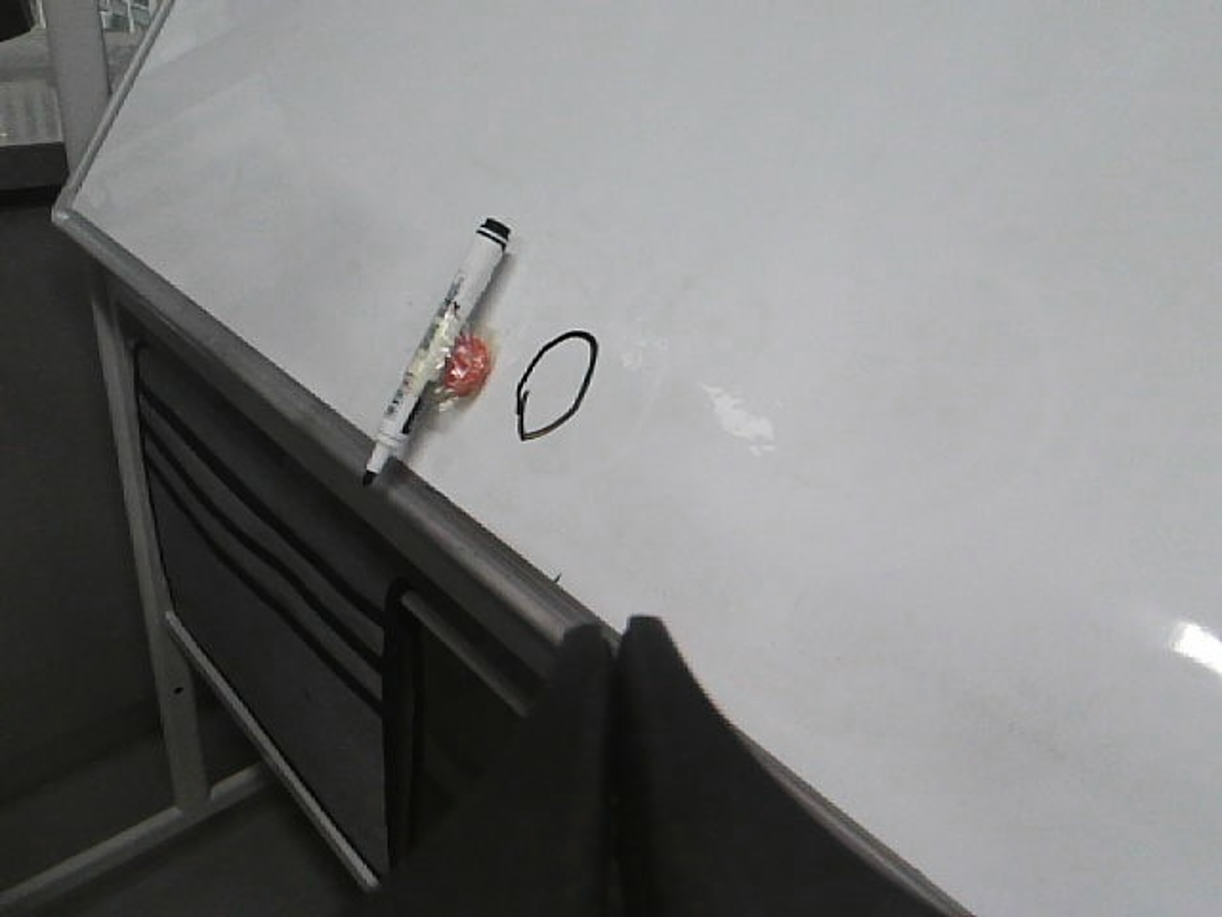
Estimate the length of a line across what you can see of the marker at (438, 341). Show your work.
Actual size ~ 13.8 cm
Edges: (367, 483), (499, 223)
Apparent size = sqrt((499 - 367)**2 + (483 - 223)**2) = 292 px
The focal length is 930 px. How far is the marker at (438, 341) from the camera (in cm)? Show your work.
Distance = focal length * actual size / apparent size = 930 * 13.8 / 292 = 44.0 cm
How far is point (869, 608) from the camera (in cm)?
31.6
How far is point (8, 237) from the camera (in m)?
0.835
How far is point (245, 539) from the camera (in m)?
0.715
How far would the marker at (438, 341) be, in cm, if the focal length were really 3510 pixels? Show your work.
Distance = focal length * actual size / apparent size = 3510 * 13.8 / 292 = 165.9 cm
